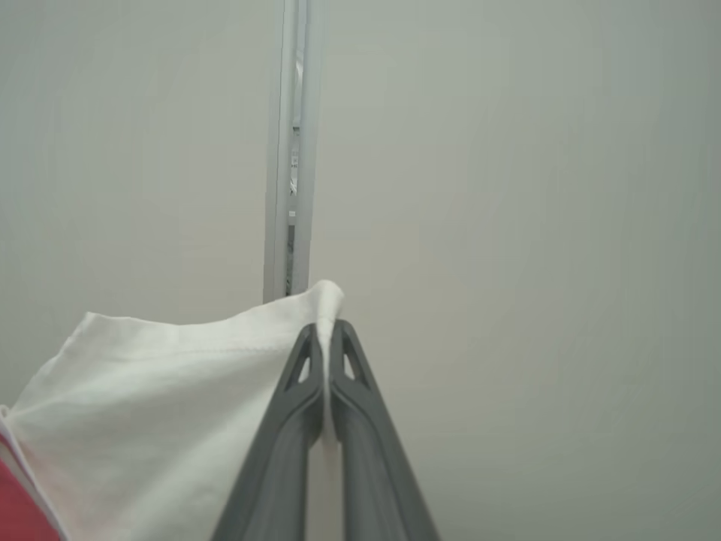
How much distance separates the camera from the spot at (672, 47)? A rough figure will do.
Somewhere near 49 centimeters.

The spot at (323, 65) closer than 34 centimeters to the lens?
no

distance camera the spot at (0, 347)
A rough figure will do.
The camera is 76 centimeters from the spot at (0, 347).

What is the distance between the camera and the spot at (665, 353)? A rough figure will do.
51 centimeters or so.

